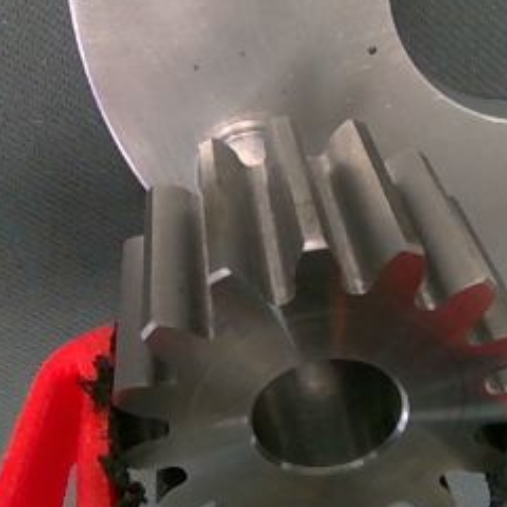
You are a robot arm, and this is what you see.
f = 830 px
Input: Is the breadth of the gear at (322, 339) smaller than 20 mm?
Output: Nope
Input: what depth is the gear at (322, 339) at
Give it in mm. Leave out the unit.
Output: 76
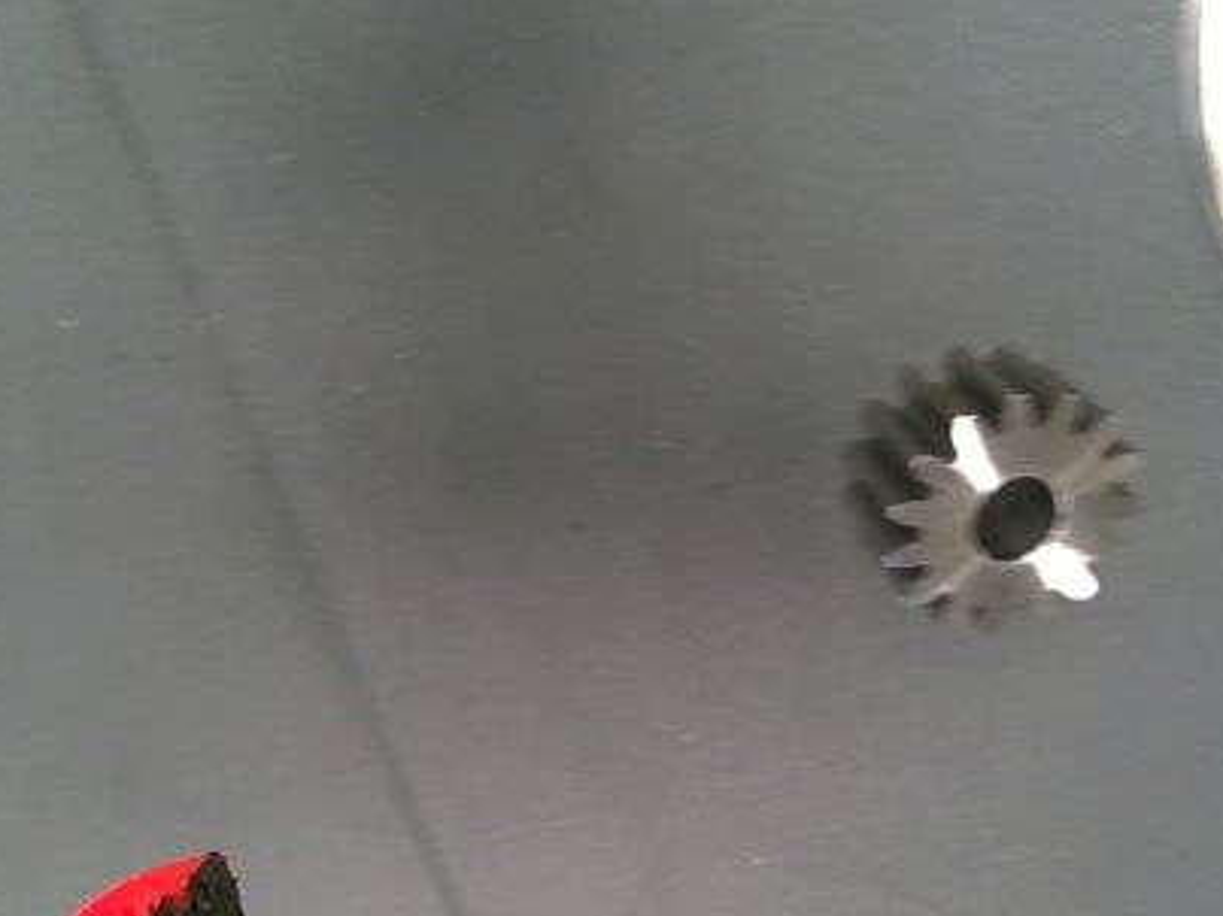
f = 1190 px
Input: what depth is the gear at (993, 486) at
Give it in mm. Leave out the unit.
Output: 180
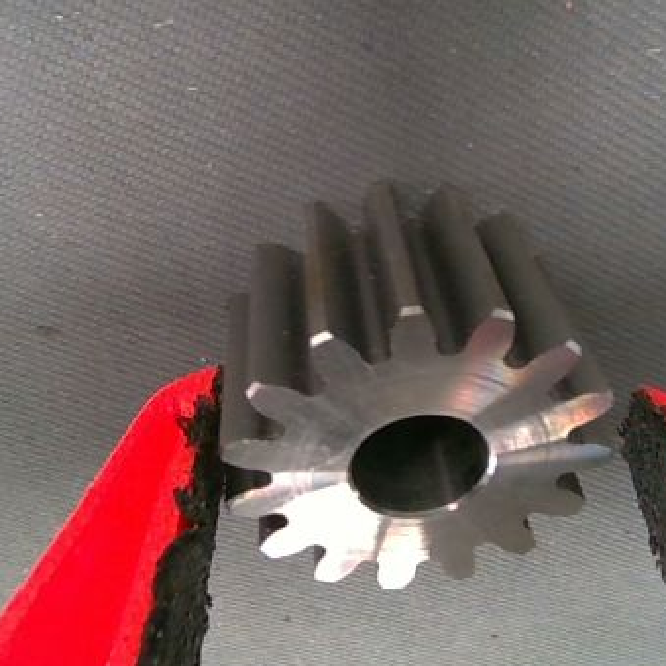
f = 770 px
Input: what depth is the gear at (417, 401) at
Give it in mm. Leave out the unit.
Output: 76
